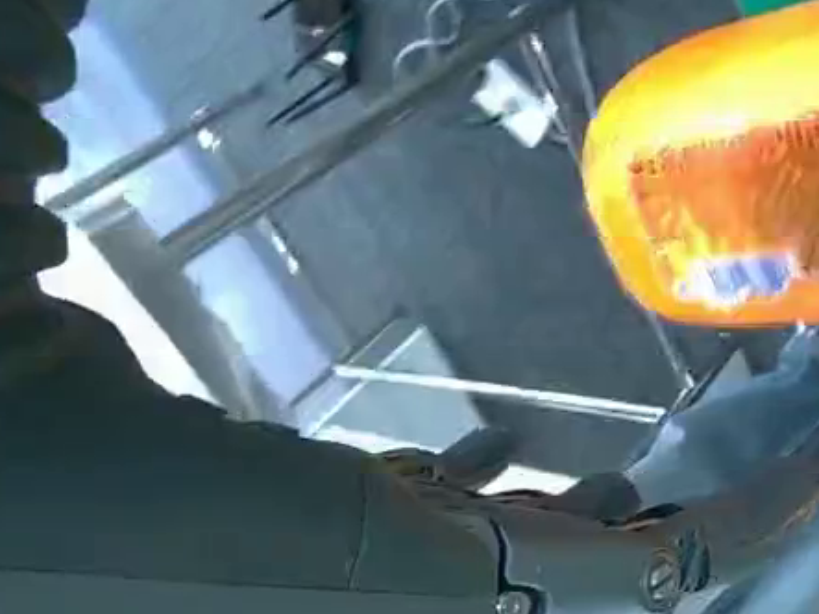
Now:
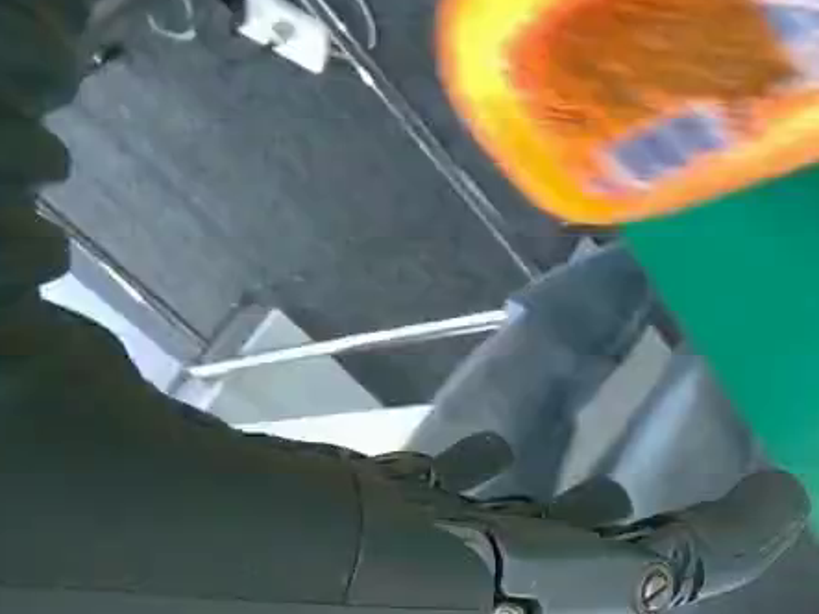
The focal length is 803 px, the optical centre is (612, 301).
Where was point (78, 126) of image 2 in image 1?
[300, 132]
